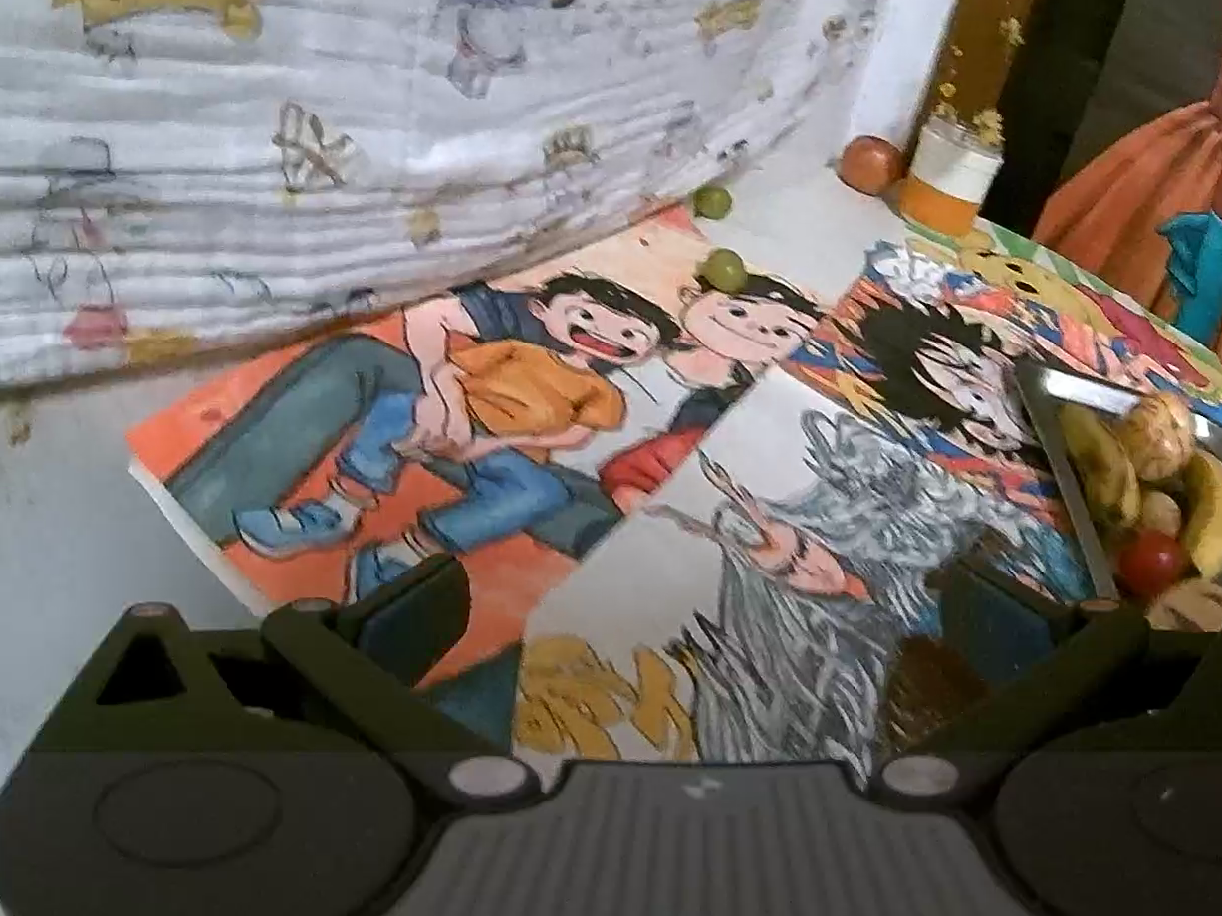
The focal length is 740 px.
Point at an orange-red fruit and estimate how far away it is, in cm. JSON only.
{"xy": [867, 163], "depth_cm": 71.4}
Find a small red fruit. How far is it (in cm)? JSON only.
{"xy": [1150, 558], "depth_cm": 29.1}
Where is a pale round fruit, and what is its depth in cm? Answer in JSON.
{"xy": [1159, 434], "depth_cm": 37.0}
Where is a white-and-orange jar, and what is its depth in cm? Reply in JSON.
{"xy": [950, 181], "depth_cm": 65.7}
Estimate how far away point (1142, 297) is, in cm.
88.1
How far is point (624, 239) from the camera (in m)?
0.437
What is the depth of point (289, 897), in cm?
3.9
